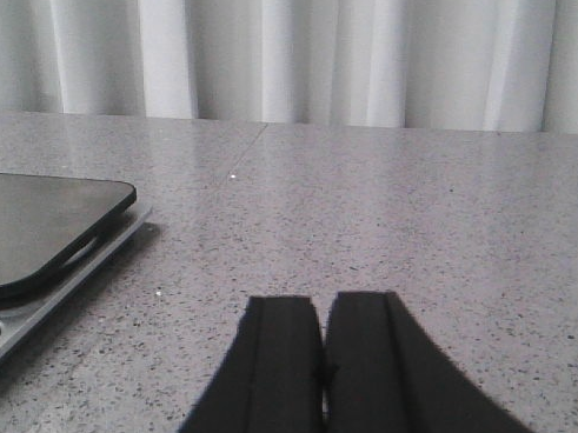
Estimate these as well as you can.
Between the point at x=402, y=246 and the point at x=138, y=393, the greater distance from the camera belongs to the point at x=402, y=246.
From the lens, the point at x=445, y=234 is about 0.413 m away.
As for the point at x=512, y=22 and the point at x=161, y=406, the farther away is the point at x=512, y=22.
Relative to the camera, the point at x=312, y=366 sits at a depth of 0.083 m.
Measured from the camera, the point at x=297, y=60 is 0.691 m away.
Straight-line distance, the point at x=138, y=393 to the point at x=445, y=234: 0.241 m.
